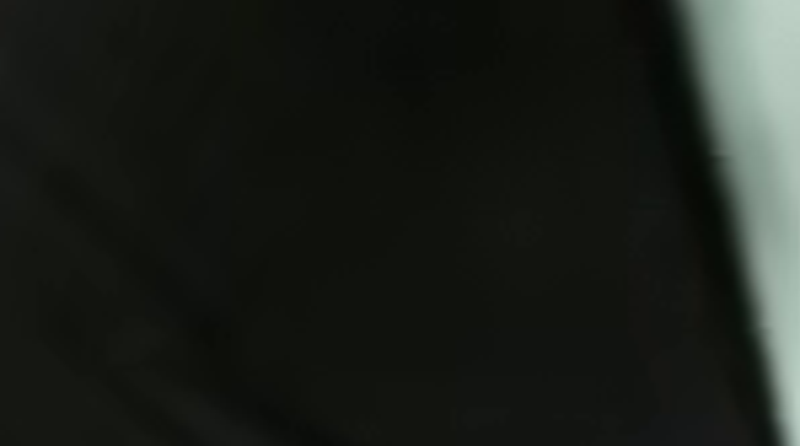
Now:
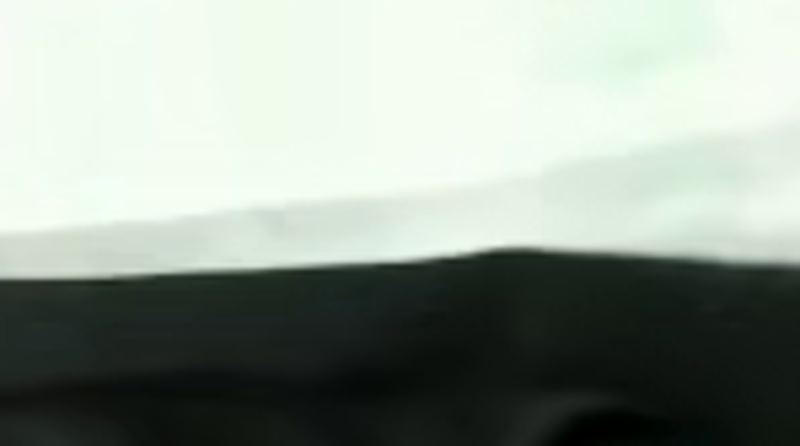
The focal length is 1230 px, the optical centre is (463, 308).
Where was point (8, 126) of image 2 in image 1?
out of view
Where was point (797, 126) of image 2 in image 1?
out of view
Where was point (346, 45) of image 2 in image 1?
out of view
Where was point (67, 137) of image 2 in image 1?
out of view
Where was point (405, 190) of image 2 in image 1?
out of view
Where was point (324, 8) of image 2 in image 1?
out of view
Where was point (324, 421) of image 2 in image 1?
out of view
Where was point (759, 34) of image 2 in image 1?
out of view
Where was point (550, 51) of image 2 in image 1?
out of view
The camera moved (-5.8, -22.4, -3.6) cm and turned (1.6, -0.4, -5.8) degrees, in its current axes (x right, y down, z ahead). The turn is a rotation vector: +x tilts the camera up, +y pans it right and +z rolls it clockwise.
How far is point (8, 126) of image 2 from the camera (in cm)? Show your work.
Same point in image 1: out of view, so can't triangulate
Depth by eye ≈ 34.8 cm
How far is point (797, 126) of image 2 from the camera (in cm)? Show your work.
Same point in image 1: out of view, so can't triangulate
Depth by eye ≈ 19.0 cm
